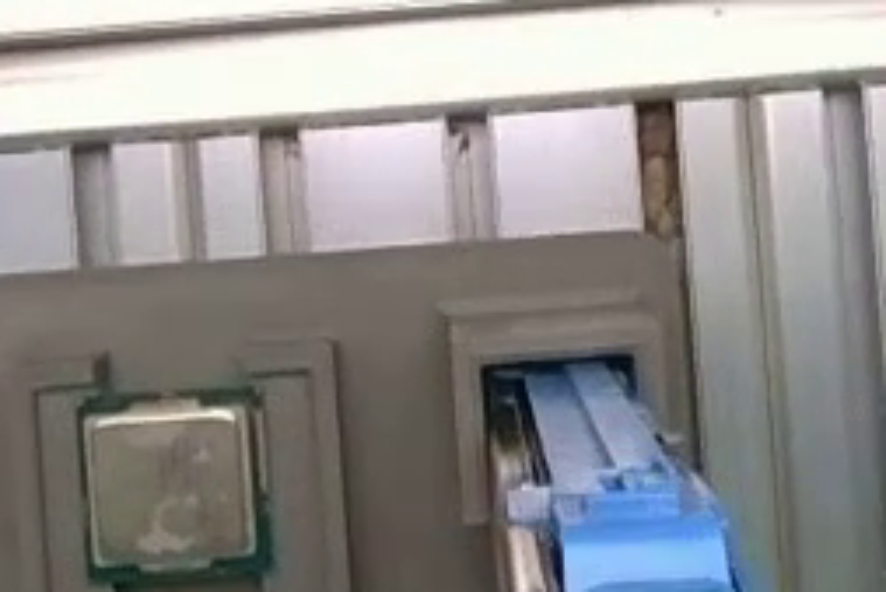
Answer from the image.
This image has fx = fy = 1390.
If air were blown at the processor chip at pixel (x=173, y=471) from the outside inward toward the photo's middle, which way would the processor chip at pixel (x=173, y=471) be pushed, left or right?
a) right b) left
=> a)
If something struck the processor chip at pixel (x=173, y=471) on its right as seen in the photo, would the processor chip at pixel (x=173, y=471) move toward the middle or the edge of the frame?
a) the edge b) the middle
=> a)
